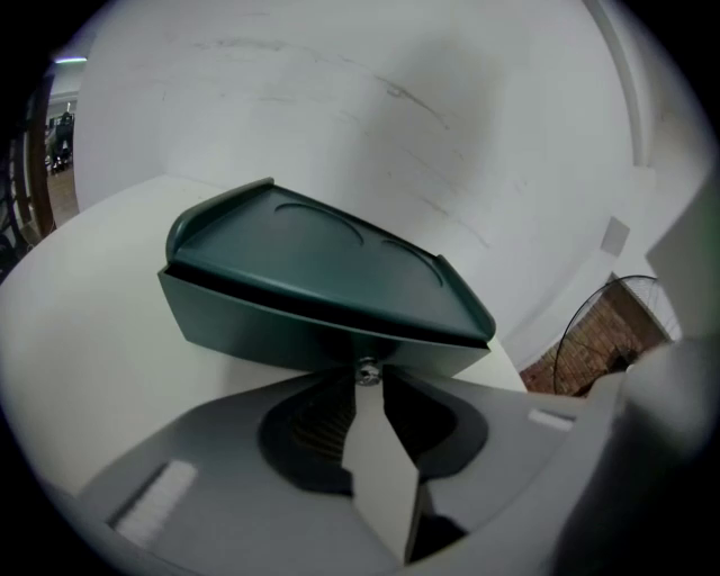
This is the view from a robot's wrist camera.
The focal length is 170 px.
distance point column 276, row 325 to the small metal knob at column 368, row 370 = 6.1 cm
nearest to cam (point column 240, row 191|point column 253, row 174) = Point column 240, row 191
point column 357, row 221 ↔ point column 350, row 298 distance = 10.8 cm
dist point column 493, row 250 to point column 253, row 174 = 60.9 cm
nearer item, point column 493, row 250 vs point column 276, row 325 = Point column 276, row 325
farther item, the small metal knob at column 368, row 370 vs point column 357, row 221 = Point column 357, row 221
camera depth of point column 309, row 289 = 8.8 cm
